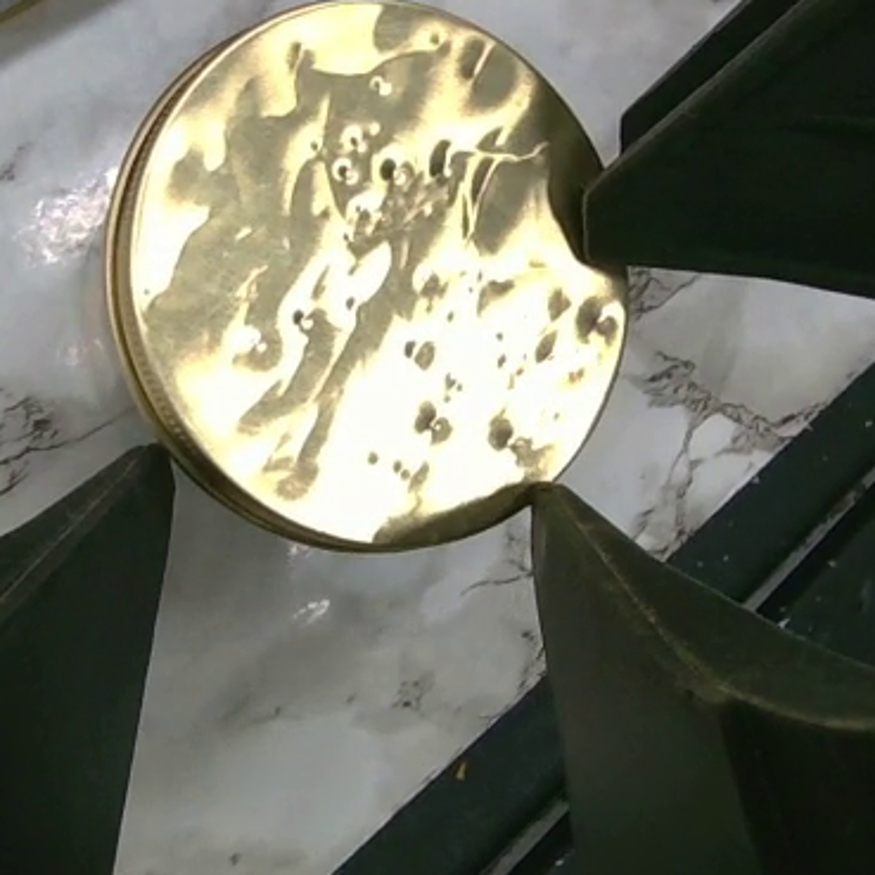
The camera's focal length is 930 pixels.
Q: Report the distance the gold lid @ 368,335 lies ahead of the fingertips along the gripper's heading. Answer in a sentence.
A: Moving straight along its axis, the tool tip reaches the level of the gold lid @ 368,335 after 1.2 cm.
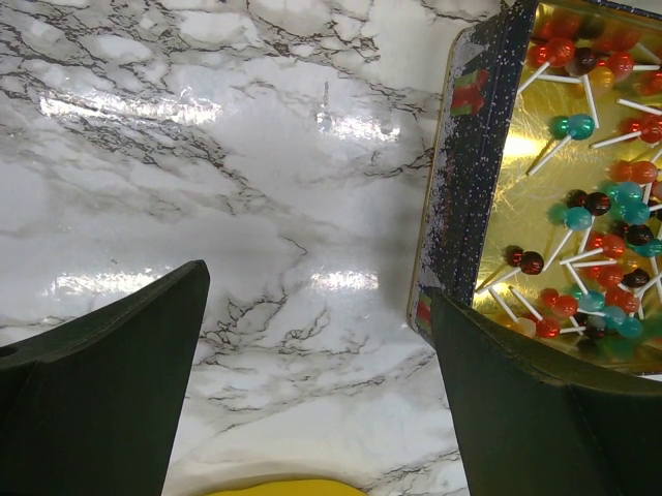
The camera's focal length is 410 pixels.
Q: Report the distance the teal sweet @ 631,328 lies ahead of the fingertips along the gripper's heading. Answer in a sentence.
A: Moving straight along its axis, the tool tip reaches the level of the teal sweet @ 631,328 after 4.8 cm.
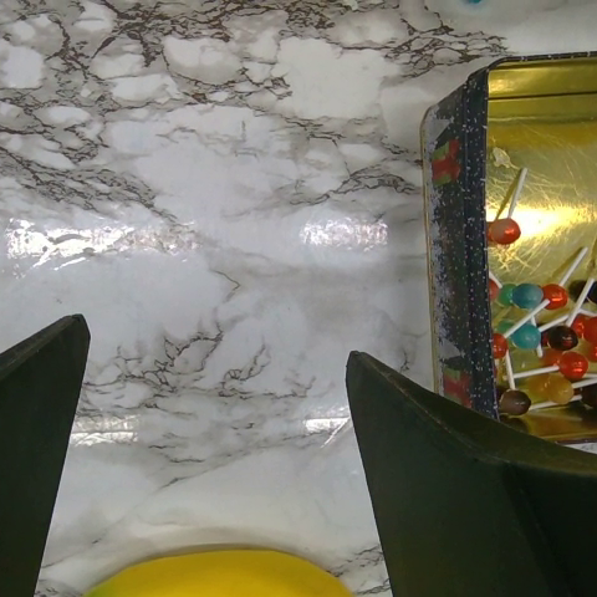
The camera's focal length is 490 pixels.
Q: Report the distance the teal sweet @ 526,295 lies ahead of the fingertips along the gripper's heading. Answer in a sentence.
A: Moving straight along its axis, the tool tip reaches the level of the teal sweet @ 526,295 after 8.2 cm.
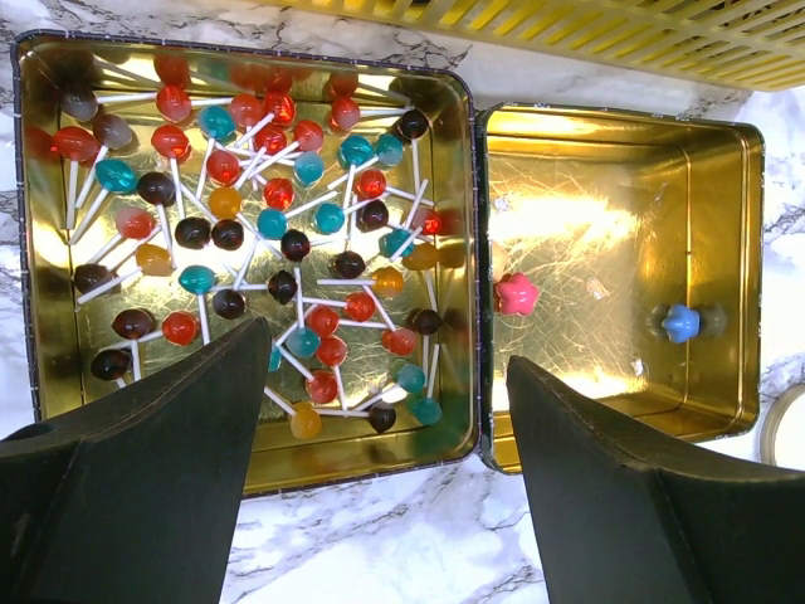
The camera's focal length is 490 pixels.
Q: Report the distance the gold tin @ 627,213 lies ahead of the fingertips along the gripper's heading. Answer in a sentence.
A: Moving straight along its axis, the tool tip reaches the level of the gold tin @ 627,213 after 15.7 cm.
